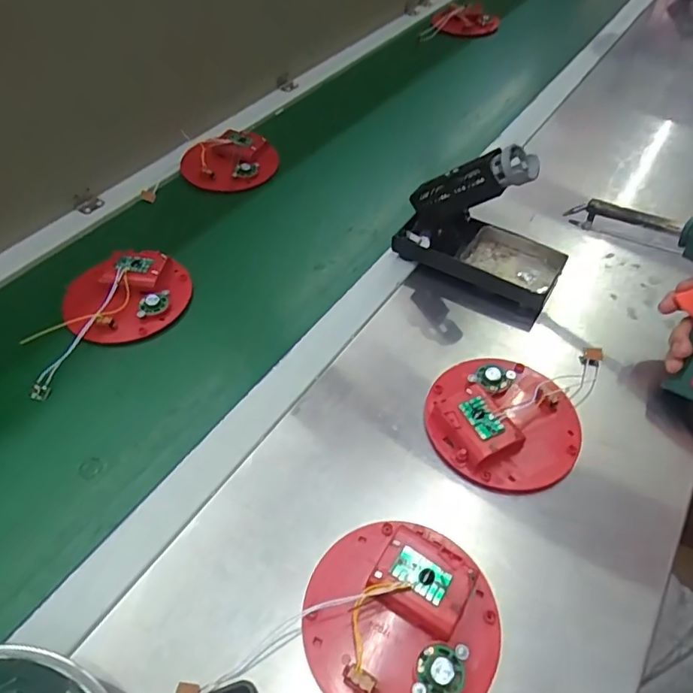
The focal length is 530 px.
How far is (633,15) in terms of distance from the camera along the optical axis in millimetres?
1037

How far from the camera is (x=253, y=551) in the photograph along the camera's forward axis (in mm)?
369

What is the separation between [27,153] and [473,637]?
3.611 ft

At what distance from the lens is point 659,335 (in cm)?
50.6

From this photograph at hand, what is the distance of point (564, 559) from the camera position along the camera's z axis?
0.369 metres

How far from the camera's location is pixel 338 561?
36.7 cm

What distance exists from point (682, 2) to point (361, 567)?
1.534 metres

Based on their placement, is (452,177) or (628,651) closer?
(628,651)

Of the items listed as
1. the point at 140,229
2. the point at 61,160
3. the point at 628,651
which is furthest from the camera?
the point at 61,160

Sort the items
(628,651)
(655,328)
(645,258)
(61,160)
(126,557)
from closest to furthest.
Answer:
(628,651) < (126,557) < (655,328) < (645,258) < (61,160)

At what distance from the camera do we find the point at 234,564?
0.362m

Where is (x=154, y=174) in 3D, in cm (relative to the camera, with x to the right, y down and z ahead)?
(-24.7, -22.2, 68.6)

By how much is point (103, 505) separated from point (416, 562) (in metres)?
0.239

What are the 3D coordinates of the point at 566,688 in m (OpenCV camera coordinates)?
(0.133, 0.206, 0.323)

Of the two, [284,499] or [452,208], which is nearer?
[284,499]

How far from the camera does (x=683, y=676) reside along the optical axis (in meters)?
0.432

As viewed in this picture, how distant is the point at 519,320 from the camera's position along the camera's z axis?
1.741 feet

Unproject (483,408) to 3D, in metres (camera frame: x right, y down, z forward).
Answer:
(0.108, 0.049, 0.422)

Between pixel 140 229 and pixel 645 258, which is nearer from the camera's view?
pixel 645 258

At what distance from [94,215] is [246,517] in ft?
1.496

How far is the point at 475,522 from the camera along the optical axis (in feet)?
1.282

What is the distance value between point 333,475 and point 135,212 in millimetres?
447

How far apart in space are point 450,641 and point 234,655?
0.438ft
